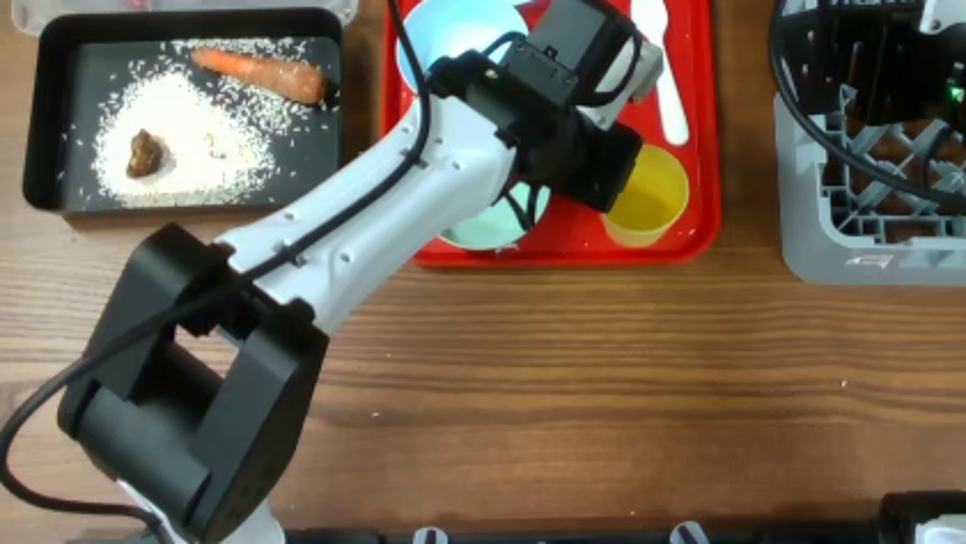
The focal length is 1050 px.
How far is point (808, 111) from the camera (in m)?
0.628
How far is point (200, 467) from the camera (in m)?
0.453
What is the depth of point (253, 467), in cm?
45.1
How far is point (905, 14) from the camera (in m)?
0.600
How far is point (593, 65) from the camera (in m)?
0.669
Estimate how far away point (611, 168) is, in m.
0.754
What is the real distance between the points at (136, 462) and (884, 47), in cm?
44.5
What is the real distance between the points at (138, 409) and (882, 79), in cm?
43.2
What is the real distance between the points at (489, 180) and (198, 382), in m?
0.185
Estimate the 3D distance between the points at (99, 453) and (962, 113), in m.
0.471
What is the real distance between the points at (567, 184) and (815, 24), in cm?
22.6
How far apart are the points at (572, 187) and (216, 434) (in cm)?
37.5
